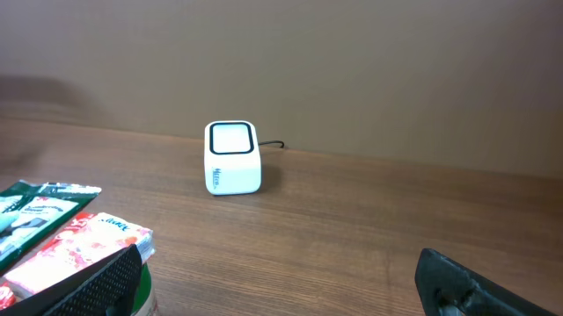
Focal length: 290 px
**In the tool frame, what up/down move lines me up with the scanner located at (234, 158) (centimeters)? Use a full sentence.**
For the arm to point straight at the scanner located at (234, 158), its up/down shift in the tool frame is 11.9 centimeters down.

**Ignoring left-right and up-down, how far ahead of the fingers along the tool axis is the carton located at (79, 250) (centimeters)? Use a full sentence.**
Measured along the approach axis, the fingertips are short of the carton located at (79, 250) by 7.9 centimeters.

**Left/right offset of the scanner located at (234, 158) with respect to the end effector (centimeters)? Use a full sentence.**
The arm's lateral step to align the jaws with the scanner located at (234, 158) is 7.3 centimeters to the left.

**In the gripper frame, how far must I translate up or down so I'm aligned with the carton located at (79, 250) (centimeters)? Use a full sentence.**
The gripper's vertical error to the carton located at (79, 250), expressed in its own frame, is 6.9 centimeters down.

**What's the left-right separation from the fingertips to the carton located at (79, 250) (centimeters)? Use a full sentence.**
With respect to the gripper tips, the lateral displacement of the carton located at (79, 250) is 13.8 centimeters to the left.

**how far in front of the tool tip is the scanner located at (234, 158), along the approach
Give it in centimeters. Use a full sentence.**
The approach-axis offset between the TCP and the scanner located at (234, 158) is 34.0 centimeters.

